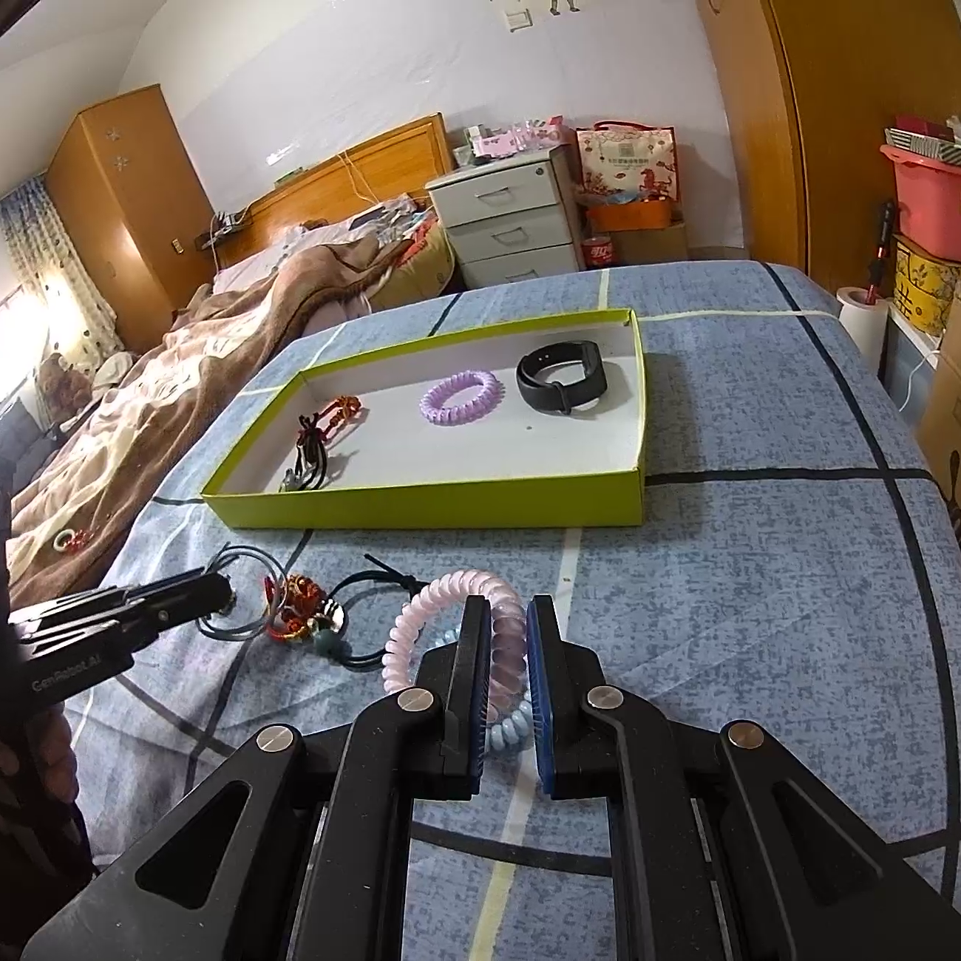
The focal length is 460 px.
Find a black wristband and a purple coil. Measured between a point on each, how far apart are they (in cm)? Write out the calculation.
Black wristband: at (554, 398), depth ≈ 24.8 cm
Purple coil: at (489, 398), depth ≈ 28.0 cm
Difference in the image plane ≈ 3.8 cm
Depth difference = 28.0 − 24.8 = 3.2 cm
Straight-line distance = √(difference in the image plane² + depth difference²) = √(3.8² + 3.2²) = 5.0 cm
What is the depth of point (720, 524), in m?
0.176
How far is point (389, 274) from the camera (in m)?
1.118
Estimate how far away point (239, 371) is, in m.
0.748
